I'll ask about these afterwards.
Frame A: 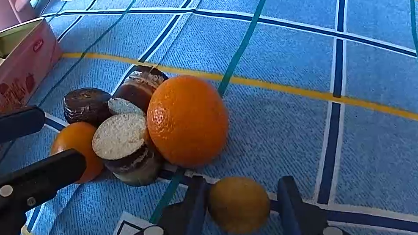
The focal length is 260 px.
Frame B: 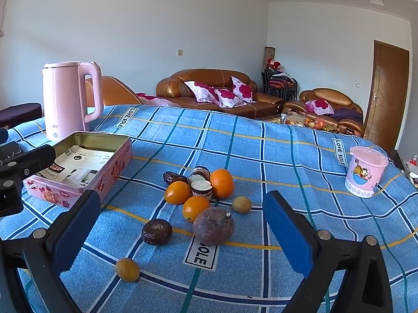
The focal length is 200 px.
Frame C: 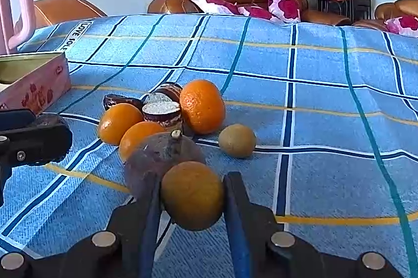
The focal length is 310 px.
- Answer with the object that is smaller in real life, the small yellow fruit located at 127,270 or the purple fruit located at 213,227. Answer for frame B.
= small yellow fruit
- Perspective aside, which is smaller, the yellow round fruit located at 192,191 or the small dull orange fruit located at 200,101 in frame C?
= yellow round fruit
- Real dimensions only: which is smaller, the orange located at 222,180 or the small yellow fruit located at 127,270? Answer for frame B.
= small yellow fruit
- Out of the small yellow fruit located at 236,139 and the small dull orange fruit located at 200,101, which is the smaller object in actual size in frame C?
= small yellow fruit
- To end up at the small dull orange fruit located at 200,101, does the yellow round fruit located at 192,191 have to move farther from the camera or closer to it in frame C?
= farther
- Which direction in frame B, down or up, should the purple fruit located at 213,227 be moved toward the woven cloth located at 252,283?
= down
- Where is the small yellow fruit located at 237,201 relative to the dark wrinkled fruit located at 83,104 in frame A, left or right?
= right
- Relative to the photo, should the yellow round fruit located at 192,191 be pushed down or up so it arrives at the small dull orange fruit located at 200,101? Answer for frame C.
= up
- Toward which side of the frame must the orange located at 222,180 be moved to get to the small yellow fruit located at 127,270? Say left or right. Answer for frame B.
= left
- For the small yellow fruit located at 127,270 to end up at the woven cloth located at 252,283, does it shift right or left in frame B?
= right
